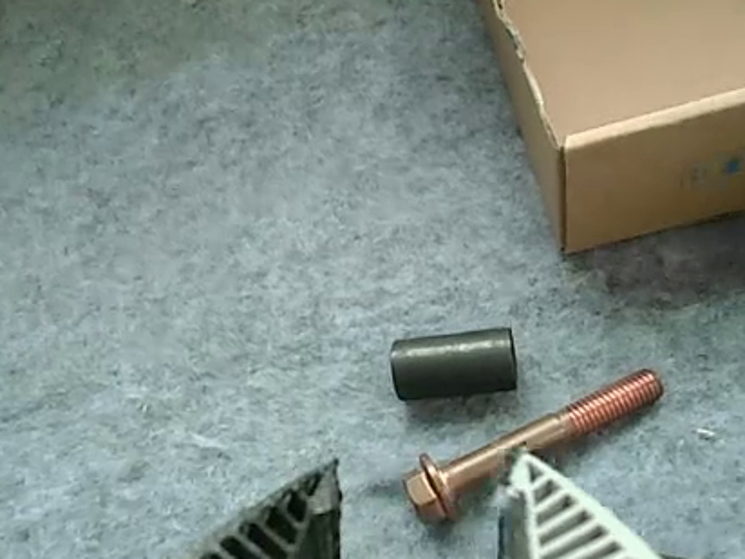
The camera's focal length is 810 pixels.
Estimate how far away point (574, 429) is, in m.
0.22
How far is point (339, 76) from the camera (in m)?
0.30
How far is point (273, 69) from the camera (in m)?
0.31
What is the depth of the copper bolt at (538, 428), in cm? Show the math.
Actual span ≈ 6.9 cm
Opposite edges: (413, 502), (629, 375)
Span in pixels = √((629 − 413)² + (502 − 375)²) = 251 px
Distance = focal length × actual span / span in pixels = 810 × 6.9 / 251 = 22.3 cm
